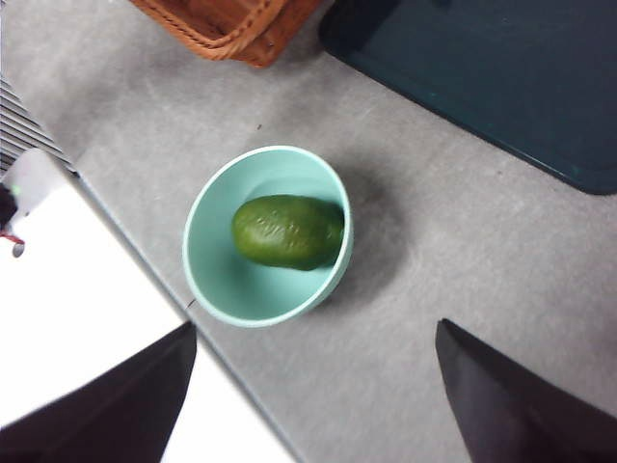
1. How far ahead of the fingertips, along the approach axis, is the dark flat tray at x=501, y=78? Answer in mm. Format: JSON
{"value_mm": 218}
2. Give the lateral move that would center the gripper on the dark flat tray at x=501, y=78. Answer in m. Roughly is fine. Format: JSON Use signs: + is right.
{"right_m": 0.13}
